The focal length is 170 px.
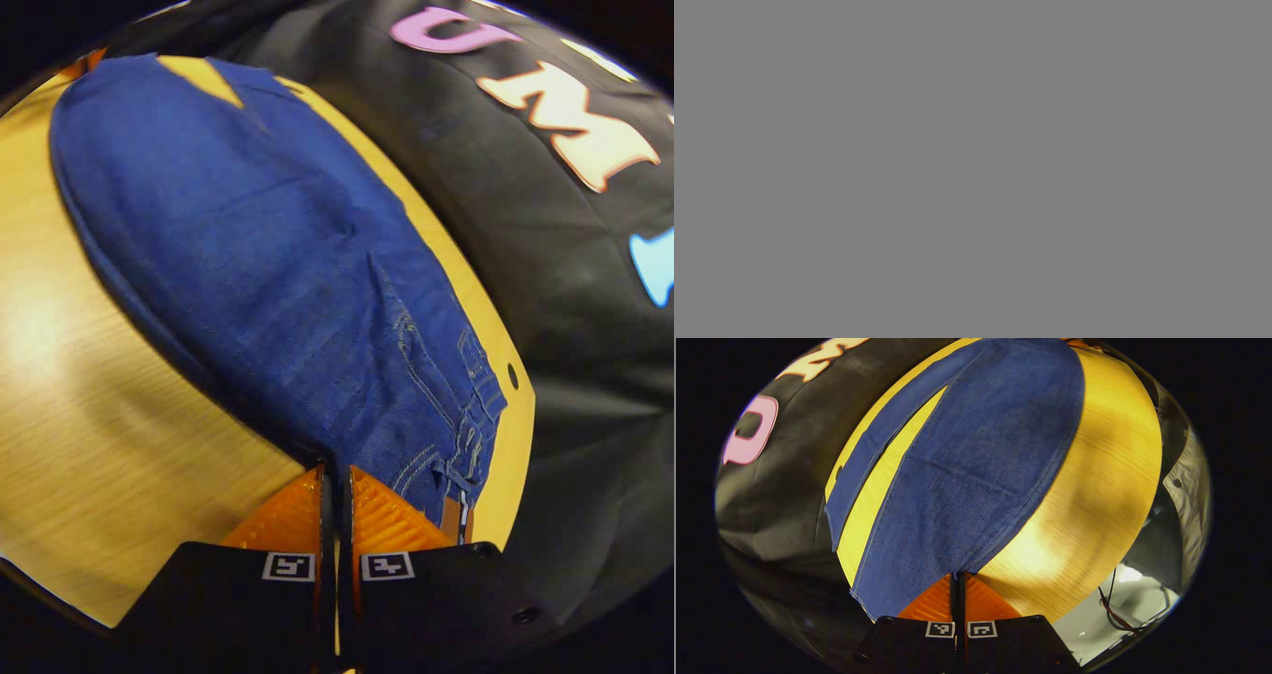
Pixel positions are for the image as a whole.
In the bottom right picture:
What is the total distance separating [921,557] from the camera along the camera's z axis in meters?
0.17

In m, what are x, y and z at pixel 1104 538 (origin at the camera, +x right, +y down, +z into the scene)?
(0.100, 0.027, 0.097)

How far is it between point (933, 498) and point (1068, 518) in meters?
0.14

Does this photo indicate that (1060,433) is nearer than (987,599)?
No

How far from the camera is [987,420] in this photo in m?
0.17

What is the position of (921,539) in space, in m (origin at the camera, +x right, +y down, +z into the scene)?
(-0.057, 0.042, 0.174)

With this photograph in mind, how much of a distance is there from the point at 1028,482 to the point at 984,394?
157mm

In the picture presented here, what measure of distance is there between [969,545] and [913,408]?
0.29m

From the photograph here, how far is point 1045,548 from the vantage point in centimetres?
11.9

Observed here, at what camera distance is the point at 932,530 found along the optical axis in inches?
6.66

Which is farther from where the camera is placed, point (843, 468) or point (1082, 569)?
point (843, 468)

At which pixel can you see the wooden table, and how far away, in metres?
[1097,490], 0.107 metres

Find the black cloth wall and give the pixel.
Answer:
(784, 490)

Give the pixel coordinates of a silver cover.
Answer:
[1189, 490]

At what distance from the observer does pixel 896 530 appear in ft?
0.65

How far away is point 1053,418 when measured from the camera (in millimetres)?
132

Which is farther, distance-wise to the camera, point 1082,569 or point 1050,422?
point 1050,422

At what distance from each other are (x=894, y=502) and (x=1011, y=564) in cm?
17.4

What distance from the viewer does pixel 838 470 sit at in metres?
0.41

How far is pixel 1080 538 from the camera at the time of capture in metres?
0.11
